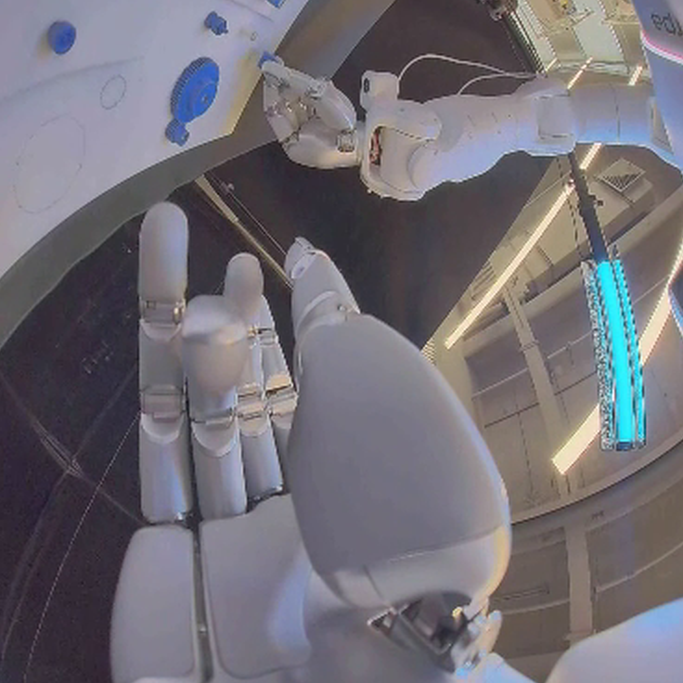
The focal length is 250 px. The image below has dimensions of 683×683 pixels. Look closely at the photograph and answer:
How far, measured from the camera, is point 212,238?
2.510ft

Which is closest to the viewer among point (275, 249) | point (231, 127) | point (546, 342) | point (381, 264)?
point (231, 127)

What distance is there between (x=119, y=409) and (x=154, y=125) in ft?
2.097

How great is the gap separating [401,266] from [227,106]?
3.822 ft

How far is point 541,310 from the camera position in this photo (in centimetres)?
255.8

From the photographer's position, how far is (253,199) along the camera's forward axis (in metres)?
0.986

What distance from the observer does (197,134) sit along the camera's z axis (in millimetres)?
254

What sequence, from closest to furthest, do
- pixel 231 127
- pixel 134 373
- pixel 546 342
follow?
pixel 231 127 → pixel 134 373 → pixel 546 342

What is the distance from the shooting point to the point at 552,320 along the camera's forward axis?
2.402 m

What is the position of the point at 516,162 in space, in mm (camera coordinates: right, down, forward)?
(978, -788, 1058)

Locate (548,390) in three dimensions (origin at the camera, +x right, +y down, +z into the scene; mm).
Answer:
(1834, 345, 1770)

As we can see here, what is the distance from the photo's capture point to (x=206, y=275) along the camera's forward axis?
0.751 m

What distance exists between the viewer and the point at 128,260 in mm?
580

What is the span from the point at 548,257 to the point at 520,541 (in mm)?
2802

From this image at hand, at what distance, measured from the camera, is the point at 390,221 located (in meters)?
1.195

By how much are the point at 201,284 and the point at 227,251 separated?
5.43 inches

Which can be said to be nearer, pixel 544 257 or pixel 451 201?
pixel 451 201

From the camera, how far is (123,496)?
0.466 metres

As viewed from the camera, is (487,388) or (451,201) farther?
(487,388)

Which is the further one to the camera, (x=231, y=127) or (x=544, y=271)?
(x=544, y=271)

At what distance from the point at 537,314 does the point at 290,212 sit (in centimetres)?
307.4

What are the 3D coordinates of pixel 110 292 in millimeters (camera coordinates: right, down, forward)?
(-670, -116, 531)

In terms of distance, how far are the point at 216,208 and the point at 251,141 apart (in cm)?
39.9
